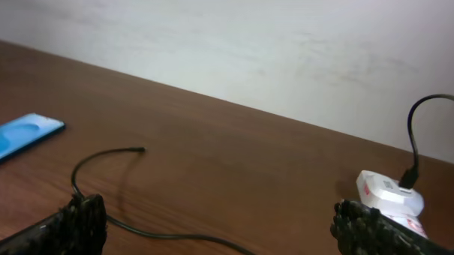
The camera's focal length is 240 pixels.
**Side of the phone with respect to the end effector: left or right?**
The answer is left.

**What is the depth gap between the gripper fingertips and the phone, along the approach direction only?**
9.6 in forward.

